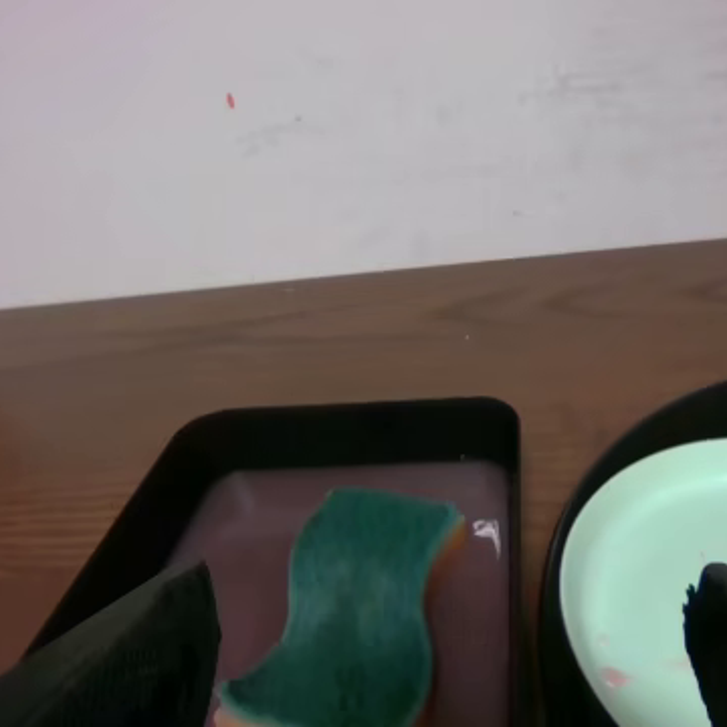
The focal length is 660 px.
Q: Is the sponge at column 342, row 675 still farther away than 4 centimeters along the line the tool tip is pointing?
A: yes
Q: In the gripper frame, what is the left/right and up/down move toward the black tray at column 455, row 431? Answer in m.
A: Move the gripper 0.002 meters right and 0.119 meters down.
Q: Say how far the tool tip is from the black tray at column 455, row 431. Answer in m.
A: Close to 0.266 meters.
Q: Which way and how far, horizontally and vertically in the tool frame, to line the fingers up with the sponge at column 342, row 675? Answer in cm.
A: In the end effector's frame, pointing the fingers straight at the sponge at column 342, row 675 calls for a shift of 3.9 centimeters left and 13.2 centimeters down.
